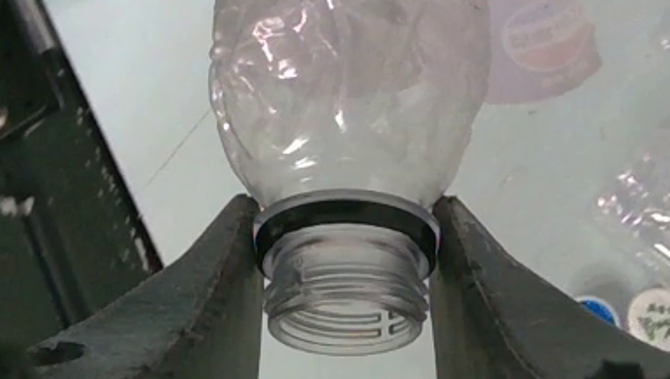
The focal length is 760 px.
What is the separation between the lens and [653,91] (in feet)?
1.26

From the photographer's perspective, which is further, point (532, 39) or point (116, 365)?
point (532, 39)

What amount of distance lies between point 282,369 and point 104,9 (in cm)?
25.1

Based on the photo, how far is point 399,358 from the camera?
15.47 inches

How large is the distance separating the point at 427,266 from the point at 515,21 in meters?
0.31

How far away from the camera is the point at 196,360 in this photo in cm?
8.1

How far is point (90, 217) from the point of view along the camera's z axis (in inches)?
17.65

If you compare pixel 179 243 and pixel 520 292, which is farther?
pixel 179 243

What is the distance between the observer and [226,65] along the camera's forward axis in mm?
134

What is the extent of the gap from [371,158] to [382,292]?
0.02 meters

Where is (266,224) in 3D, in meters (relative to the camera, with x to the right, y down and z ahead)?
(-0.011, 0.005, 0.124)

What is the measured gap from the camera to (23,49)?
475mm

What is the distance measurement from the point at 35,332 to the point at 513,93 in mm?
300

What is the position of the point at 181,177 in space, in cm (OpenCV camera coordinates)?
(-8.9, -0.8, 44.1)

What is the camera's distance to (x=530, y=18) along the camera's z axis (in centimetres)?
40.7

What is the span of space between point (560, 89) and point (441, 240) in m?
0.30

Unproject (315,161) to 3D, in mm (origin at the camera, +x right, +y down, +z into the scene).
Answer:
(-3, -5, 122)

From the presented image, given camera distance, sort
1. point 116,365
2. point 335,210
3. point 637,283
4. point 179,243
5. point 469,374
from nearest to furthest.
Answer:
point 116,365 < point 469,374 < point 335,210 < point 637,283 < point 179,243

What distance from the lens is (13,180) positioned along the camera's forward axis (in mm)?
465

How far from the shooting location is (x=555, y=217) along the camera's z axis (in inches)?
15.19

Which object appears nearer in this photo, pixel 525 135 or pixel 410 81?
pixel 410 81

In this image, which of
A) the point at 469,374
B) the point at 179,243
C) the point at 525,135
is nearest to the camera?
the point at 469,374
